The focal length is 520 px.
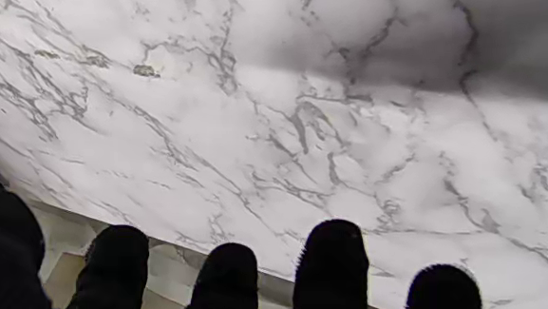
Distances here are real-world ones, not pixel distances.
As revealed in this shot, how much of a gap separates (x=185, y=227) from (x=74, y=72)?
20.6 cm

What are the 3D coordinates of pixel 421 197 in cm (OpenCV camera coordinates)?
(6.8, 2.1, 26.8)

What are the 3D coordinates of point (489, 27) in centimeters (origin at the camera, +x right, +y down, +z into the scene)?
(6.0, -3.7, 16.5)

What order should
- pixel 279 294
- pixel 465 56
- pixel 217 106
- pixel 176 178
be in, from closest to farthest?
pixel 465 56, pixel 217 106, pixel 176 178, pixel 279 294

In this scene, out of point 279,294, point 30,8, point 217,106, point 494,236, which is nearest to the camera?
point 30,8

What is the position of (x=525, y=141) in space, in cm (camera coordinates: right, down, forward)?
(8.8, -0.5, 20.9)

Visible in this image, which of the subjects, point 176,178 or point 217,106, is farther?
point 176,178

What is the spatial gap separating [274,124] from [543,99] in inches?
4.03

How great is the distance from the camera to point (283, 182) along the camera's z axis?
11.64 inches

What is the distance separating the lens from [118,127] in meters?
0.294

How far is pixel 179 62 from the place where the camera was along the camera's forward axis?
0.717 feet

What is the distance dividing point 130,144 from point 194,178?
46 millimetres

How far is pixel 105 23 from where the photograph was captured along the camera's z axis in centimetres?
20.7

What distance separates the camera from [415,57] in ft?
0.602

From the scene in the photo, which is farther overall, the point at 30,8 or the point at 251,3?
the point at 30,8

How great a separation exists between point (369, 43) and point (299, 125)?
65 millimetres

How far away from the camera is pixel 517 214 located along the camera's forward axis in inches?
10.17

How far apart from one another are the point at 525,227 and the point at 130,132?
8.03 inches

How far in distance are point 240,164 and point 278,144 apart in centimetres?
3.9

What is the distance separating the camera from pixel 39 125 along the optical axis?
1.059 feet

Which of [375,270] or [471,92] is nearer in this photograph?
[471,92]

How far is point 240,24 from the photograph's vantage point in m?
0.188

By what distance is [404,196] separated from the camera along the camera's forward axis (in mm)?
273
